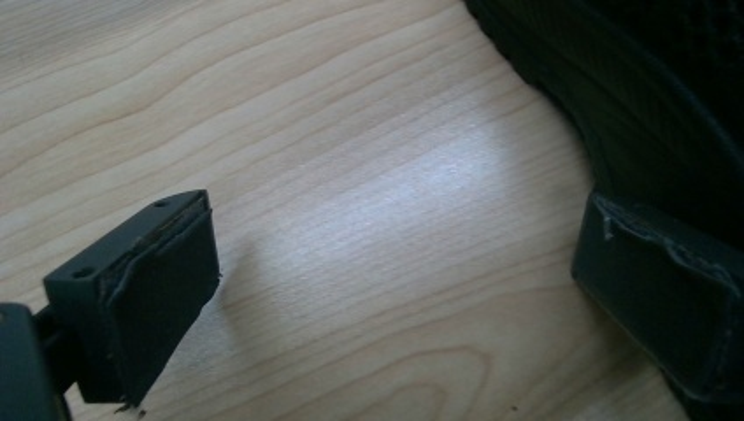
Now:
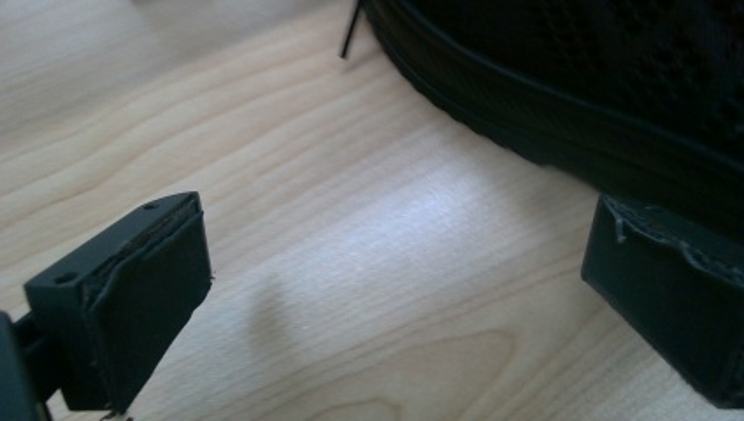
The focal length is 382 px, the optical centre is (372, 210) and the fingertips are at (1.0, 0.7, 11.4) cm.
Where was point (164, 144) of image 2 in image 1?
[218, 66]
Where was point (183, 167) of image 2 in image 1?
[242, 91]
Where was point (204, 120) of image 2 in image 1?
[262, 41]
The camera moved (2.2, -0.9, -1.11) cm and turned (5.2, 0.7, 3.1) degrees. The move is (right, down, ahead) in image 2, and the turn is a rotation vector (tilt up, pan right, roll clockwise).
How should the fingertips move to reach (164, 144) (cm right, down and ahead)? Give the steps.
In image 1: (218, 66)
Lens distortion: small
With the camera's turn undone = (218, 66) rotated by (-5.2, -0.7, -3.1) degrees = (211, 112)
Disparity in x = 211 - 164 = 47 px
Pixels from centre = 211 - 372 = -161 px
Depth = (focal length · move right - pixels from centre · move ahead) / disparity = (382 · 2.2 - (-161) · (-1.11)) / 47 = (840.4 - 178.71) / 47 = 661.69 / 47 = 14.1 cm
Right of the camera = (x - centre x) · depth / focal length = (164 - 372) · 14.1 / 382 = -7.7 cm
Down from the camera = (y - centre y) · depth / focal length = (144 - 210) · 14.1 / 382 = -2.4 cm
Offset = (right, down, depth) - fingertips = (-7.7, -2.4, 14.1) - (1.0, 0.7, 11.4) = (-8.7, -3.1, 2.7) cm
Would closing now pinch that exact spot? no
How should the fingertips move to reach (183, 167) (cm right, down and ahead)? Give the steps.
In image 1: (242, 91)
Lens distortion: small
With the camera's turn undone = (242, 91) rotated by (-5.2, -0.7, -3.1) degrees = (235, 135)
Disparity in x = 235 - 183 = 52 px
Pixels from centre = 235 - 372 = -137 px
Depth = (focal length · move right - pixels from centre · move ahead) / disparity = (382 · 2.2 - (-137) · (-1.11)) / 52 = (840.4 - 152.07) / 52 = 688.33 / 52 = 13.2 cm
Right of the camera = (x - centre x) · depth / focal length = (183 - 372) · 13.2 / 382 = -6.5 cm
Down from the camera = (y - centre y) · depth / focal length = (167 - 210) · 13.2 / 382 = -1.5 cm
Offset = (right, down, depth) - fingertips = (-6.5, -1.5, 13.2) - (1.0, 0.7, 11.4) = (-7.5, -2.2, 1.8) cm
Would closing now pinch that exact spot? no
